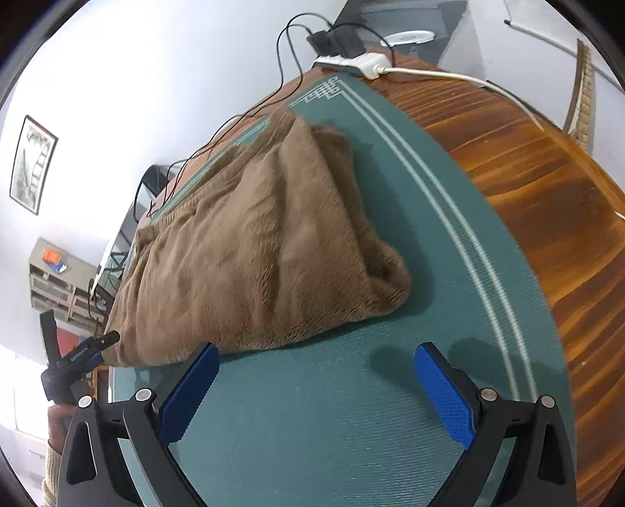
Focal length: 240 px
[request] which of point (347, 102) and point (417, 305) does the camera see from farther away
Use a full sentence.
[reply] Between point (347, 102) and point (417, 305), the greater distance from the camera belongs to point (347, 102).
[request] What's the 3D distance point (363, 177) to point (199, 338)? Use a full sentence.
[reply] The distance from point (363, 177) to point (199, 338) is 20.9 centimetres.
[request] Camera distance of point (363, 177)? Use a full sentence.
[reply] Looking through the camera, point (363, 177) is about 21.5 centimetres away.
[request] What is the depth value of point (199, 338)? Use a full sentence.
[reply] The distance between the lens and point (199, 338) is 18.5 centimetres.
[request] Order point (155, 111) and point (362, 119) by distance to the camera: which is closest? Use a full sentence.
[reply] In the comparison between point (155, 111) and point (362, 119), the closer to the camera is point (362, 119).
